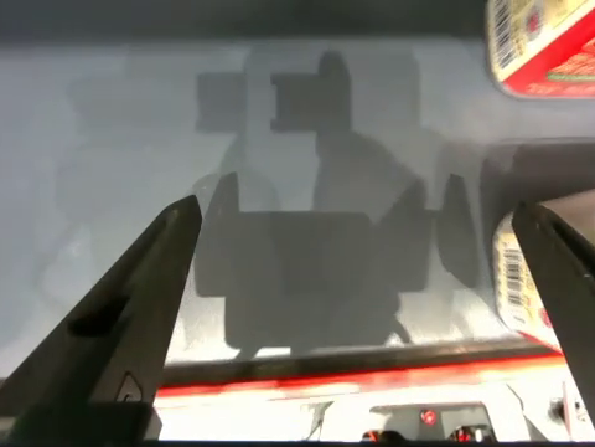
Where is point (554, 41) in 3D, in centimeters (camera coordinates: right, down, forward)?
(9.0, -6.4, 13.7)

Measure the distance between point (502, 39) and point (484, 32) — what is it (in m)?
0.021

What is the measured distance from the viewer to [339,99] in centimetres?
18.2

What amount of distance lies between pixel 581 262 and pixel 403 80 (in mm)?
118

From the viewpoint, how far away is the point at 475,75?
183 millimetres

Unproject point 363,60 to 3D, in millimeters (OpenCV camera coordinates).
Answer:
(30, -73, 184)

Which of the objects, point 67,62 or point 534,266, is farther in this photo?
point 67,62

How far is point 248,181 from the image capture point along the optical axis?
17.7 centimetres

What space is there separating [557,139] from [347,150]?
0.096 metres

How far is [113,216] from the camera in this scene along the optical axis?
0.571 ft

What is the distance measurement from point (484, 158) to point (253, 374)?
13.7 cm

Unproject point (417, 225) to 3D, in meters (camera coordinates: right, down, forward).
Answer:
(0.053, 0.001, 0.176)

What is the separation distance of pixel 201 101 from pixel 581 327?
0.160 meters

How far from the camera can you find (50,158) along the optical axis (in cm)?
17.7

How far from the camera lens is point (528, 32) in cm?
14.8

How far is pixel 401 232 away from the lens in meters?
0.175

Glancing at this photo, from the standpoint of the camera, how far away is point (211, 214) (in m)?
0.175

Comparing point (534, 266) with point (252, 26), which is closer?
point (534, 266)

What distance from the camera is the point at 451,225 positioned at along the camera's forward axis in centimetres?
17.6

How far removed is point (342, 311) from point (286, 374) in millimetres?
35

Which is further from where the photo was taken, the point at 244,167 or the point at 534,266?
the point at 244,167
